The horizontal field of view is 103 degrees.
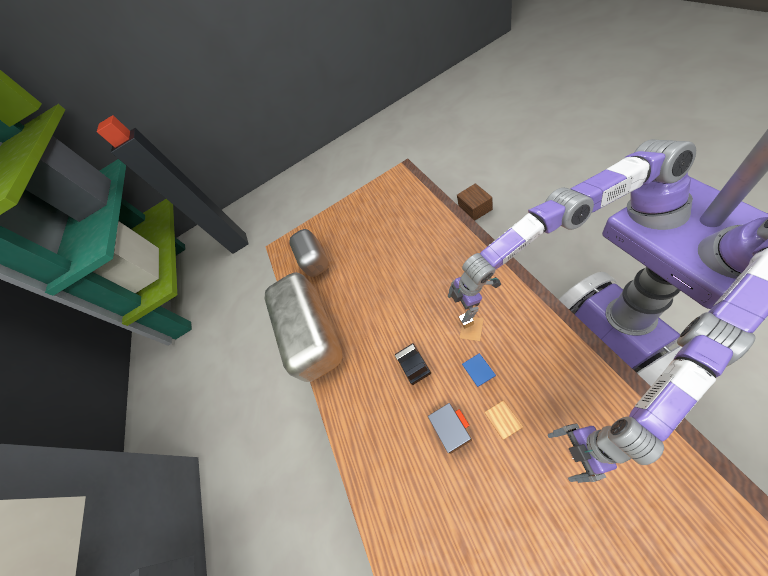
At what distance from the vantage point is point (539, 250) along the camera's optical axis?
215.9cm

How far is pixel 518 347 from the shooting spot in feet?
3.763

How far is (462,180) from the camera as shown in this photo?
8.967ft

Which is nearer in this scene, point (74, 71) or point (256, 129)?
point (74, 71)

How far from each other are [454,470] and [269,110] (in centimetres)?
361.3

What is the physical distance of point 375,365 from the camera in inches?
50.72

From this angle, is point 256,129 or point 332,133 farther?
point 332,133

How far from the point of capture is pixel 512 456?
0.986 meters

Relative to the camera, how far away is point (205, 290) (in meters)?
3.077

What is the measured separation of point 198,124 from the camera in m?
3.059

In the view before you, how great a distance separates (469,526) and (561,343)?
2.191 feet

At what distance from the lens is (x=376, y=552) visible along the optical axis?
971mm

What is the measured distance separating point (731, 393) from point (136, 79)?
4577mm

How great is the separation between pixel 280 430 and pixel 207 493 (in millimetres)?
601

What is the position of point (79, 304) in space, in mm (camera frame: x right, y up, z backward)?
(-2141, -116, -2170)

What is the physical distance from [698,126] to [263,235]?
12.301ft

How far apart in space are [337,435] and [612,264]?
1932 mm

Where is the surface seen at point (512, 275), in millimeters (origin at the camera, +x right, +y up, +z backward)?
(541, 53, -1300)

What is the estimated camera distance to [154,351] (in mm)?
2863

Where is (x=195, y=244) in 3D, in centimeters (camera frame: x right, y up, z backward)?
(-216.6, 50.0, -354.8)

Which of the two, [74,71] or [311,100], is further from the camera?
[311,100]

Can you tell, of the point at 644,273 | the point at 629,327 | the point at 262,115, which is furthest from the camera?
the point at 262,115

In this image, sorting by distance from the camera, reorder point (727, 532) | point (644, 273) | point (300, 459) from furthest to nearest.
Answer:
point (300, 459) → point (644, 273) → point (727, 532)
